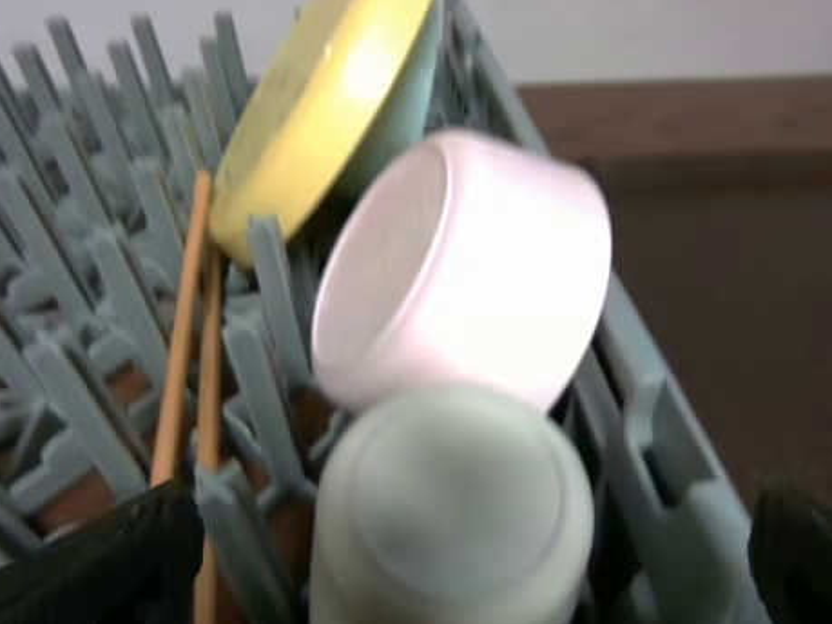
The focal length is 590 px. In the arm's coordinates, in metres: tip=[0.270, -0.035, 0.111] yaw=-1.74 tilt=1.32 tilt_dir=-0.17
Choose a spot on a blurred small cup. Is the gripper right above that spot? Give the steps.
Blurred small cup: at (446, 508)
Spot straight below the gripper: (460, 576)
Gap right in the image ≈ -0.002 m
Gap up in the image ≈ 0.013 m
Image right, in the arm's axes = (cos(yaw), sin(yaw)) = (cos(-1.74), sin(-1.74)) = (-0.168, -0.986)
Image up, in the arm's axes = (-sin(yaw), cos(yaw)) = (0.986, -0.168)
Move = gap right × image right + gap up × image up = -0.002 × (-0.168, -0.986) + 0.013 × (0.986, -0.168) = (0.013, 0.000) m
Goal = tip + move = (0.270, -0.035) + (0.013, 0.000) = (0.283, -0.035) m
Length of the move = √(0.013² + 0.000²) = 0.013 m
Lined up (within 0.02 m)? 0.013 < 0.02, so yes
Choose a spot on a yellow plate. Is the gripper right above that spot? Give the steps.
Yellow plate: at (321, 107)
Spot straight below the gripper: (460, 576)
Gap right in the image ≈ -0.053 m
Gap up in the image ≈ 0.155 m
Image right, in the arm's axes = (cos(yaw), sin(yaw)) = (cos(-1.74), sin(-1.74)) = (-0.168, -0.986)
Image up, in the arm's axes = (-sin(yaw), cos(yaw)) = (0.986, -0.168)
Move = gap right × image right + gap up × image up = -0.053 × (-0.168, -0.986) + 0.155 × (0.986, -0.168) = (0.162, 0.026) m
Goal = tip + move = (0.270, -0.035) + (0.162, 0.026) = (0.432, -0.009) m
Length of the move = √(0.162² + 0.026²) = 0.164 m
Lined up (within 0.02 m)? 0.164 ≥ 0.02, so no
